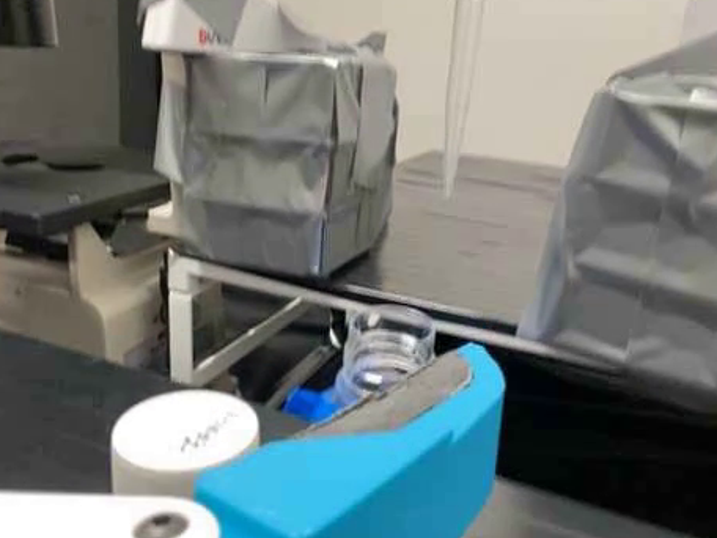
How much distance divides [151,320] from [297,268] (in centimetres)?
13.9

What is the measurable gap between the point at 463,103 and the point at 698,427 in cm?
36.1

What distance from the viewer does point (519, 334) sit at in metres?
0.309

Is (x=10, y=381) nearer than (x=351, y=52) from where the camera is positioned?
Yes

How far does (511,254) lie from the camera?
449 millimetres

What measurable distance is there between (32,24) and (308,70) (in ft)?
0.672

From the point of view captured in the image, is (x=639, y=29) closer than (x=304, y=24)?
No

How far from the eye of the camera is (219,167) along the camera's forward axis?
374 mm

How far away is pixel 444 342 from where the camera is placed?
1.181ft

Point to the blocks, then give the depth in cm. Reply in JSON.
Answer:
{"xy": [274, 154], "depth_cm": 35.8}

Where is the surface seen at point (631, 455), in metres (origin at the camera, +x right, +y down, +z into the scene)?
(0.201, 0.138, 0.500)

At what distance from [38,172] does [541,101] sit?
56.6 centimetres

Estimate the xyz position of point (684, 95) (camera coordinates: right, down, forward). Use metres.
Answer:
(0.122, -0.065, 0.256)

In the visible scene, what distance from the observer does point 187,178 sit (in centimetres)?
38.5

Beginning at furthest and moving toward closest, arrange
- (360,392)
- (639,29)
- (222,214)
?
(639,29) > (222,214) > (360,392)

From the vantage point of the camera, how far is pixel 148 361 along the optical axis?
46.0cm

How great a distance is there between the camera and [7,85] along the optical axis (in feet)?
2.946

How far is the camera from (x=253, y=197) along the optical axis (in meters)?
0.369
